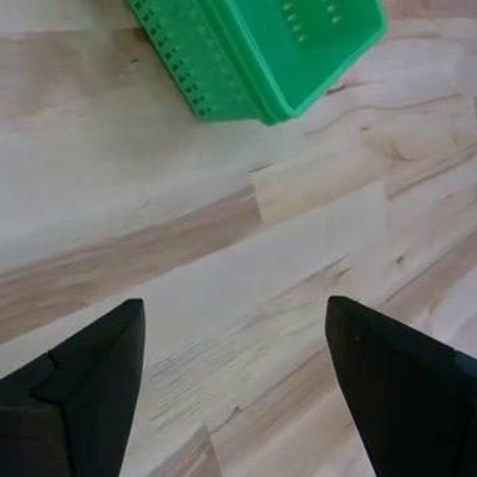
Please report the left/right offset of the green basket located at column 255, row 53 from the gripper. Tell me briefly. Roughly 15 millimetres to the right for the green basket.
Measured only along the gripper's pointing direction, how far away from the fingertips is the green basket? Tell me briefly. 103 millimetres along the approach axis.
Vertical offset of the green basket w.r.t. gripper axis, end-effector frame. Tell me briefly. I'd say 69 millimetres up.
